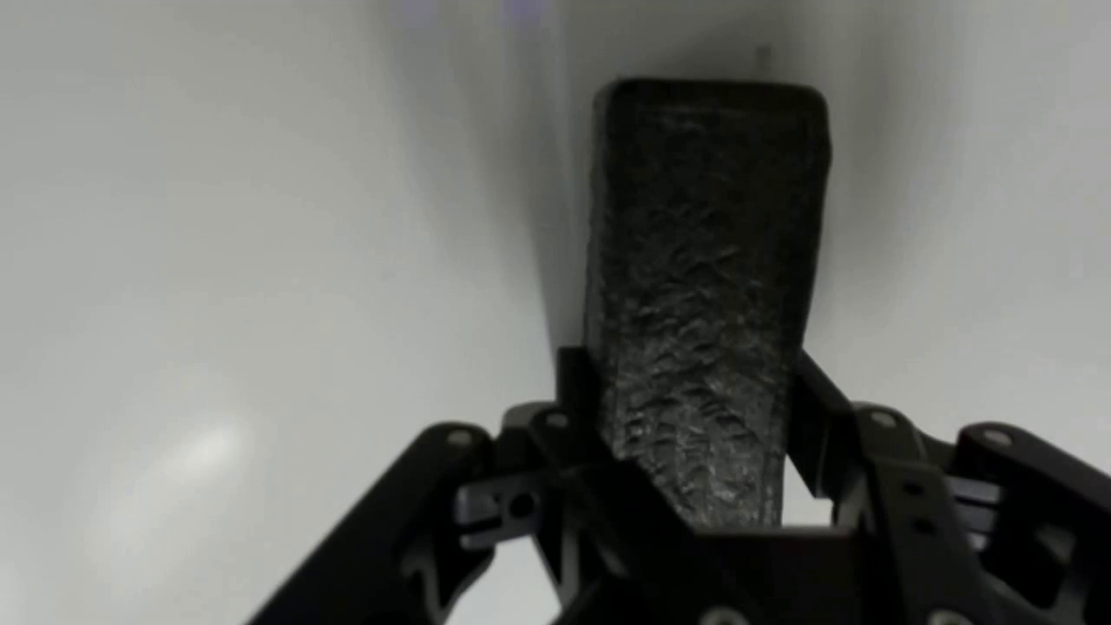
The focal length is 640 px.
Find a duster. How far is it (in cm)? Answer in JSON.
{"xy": [707, 261], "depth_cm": 13.8}
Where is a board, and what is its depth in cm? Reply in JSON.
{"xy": [261, 216], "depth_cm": 17.0}
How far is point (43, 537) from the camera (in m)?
0.187
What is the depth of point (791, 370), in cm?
14.4
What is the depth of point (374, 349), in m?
0.182
